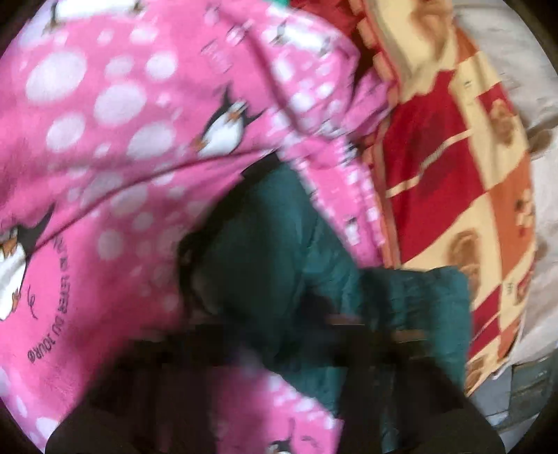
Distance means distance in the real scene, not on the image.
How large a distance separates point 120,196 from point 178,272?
4.1 cm

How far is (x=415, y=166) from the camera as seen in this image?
22.7 cm

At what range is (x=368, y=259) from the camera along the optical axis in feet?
0.875

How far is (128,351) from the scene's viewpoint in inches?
2.38

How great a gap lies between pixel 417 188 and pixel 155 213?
29.5cm

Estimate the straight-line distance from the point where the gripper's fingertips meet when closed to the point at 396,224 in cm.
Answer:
22.1

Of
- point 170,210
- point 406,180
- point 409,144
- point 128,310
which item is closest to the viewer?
point 128,310

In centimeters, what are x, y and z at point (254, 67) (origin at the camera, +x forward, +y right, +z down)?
(7.8, -1.0, -7.4)

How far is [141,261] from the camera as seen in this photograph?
0.073m

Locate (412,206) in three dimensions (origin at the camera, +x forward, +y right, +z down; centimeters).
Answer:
(25.3, 18.6, -3.0)

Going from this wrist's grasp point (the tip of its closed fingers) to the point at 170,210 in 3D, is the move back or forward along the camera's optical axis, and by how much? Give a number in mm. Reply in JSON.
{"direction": "back", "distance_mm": 45}

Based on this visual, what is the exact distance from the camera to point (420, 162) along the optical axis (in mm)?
225

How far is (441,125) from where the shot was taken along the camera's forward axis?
0.204m

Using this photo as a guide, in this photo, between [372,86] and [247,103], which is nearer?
[247,103]

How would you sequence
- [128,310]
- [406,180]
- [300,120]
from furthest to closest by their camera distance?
[406,180]
[300,120]
[128,310]

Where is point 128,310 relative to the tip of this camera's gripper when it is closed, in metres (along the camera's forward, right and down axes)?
(-0.067, -0.057, -0.003)

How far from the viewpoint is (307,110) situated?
119 millimetres

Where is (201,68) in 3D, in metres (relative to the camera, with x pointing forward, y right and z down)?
(0.062, -0.029, -0.061)

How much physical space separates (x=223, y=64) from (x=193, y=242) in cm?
8.0

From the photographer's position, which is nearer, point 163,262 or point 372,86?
point 163,262

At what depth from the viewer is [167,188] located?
0.078 m

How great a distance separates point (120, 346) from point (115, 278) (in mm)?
29

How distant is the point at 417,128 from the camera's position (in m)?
0.199

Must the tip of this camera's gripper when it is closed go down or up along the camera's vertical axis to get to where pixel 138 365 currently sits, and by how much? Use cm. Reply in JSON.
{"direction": "down", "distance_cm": 1.7}

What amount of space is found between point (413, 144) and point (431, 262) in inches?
7.97

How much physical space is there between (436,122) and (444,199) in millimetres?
123

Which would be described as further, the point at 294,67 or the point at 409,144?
the point at 409,144
